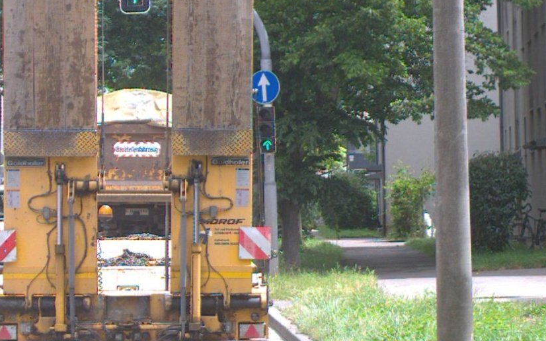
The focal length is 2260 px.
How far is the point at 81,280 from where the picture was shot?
19720 mm

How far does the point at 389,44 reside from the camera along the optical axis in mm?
40093

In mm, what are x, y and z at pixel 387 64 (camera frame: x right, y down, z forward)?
(1998, -1836, 39736)

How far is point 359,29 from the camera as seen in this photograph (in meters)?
40.0

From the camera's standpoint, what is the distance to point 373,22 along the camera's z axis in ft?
131

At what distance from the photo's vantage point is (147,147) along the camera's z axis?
3081 centimetres

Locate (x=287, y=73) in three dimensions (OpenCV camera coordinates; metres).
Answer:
(0.26, -1.70, 40.18)

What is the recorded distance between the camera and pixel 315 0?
41.1m

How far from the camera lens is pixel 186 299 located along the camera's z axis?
19.8 meters

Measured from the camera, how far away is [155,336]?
780 inches

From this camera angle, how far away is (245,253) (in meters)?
19.8
